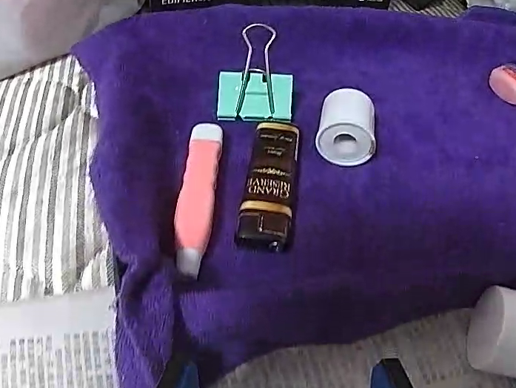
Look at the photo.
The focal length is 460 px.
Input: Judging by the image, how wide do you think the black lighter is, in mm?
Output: 22 millimetres
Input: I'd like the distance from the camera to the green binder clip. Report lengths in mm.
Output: 242 millimetres
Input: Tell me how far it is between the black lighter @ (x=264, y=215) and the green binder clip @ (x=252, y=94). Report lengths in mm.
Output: 85 millimetres
